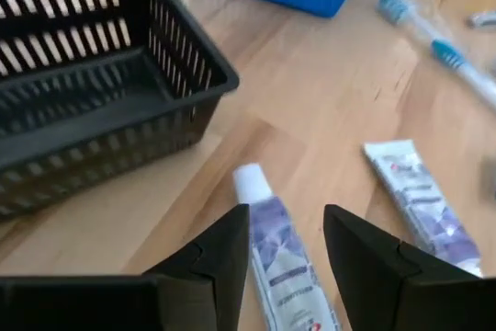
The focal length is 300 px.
Starting above the white tube located at x=276, y=247, does the gripper need to move right in the image to reach the toothbrush located at x=466, y=68?
yes
If the white tube located at x=276, y=247 tows the toothbrush located at x=466, y=68 behind it, which way is the pair heading in the image, right or left?
left
If you rotated this photo by 180 degrees, would the toothbrush located at x=466, y=68 be the higher of the two, compared with the white tube located at x=276, y=247?
no
